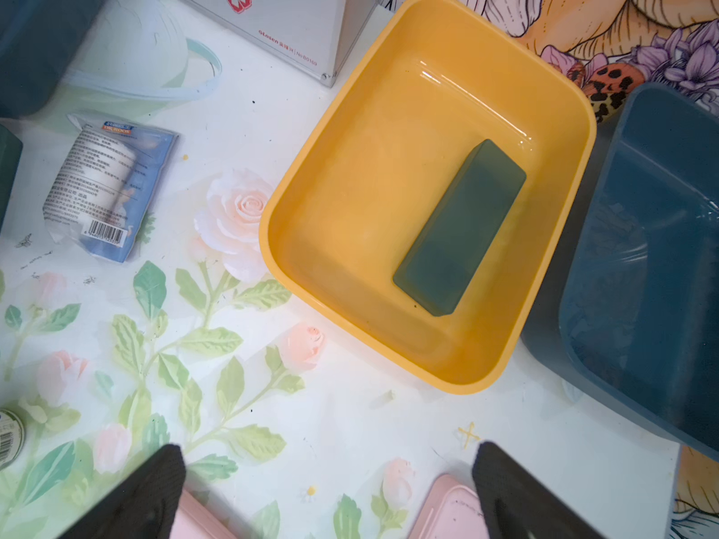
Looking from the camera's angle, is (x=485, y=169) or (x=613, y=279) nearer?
(x=485, y=169)

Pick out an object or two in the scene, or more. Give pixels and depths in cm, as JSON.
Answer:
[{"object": "yellow bin", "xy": [277, 224], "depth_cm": 27.4}]

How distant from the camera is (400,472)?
30.2 centimetres

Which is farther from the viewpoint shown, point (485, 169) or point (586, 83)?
point (586, 83)

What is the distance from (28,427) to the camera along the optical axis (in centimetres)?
22.8

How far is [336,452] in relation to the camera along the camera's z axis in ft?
0.954

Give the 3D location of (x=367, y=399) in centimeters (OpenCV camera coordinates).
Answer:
(0.6, 12.6, 30.8)

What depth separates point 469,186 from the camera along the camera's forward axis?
1.152 ft

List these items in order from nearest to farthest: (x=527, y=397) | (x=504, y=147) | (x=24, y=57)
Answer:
(x=24, y=57)
(x=527, y=397)
(x=504, y=147)

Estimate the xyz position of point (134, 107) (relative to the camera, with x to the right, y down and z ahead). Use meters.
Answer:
(-0.245, -0.164, 0.308)

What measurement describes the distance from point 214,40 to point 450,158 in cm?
31.1

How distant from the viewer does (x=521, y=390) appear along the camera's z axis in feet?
1.157

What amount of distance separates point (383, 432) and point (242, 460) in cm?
14.0

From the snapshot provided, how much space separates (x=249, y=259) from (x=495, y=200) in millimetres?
276

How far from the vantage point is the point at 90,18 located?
299 mm

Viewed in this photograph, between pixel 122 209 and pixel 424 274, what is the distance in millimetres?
305

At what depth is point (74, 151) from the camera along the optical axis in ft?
0.826

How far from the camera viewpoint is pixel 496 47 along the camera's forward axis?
14.60 inches
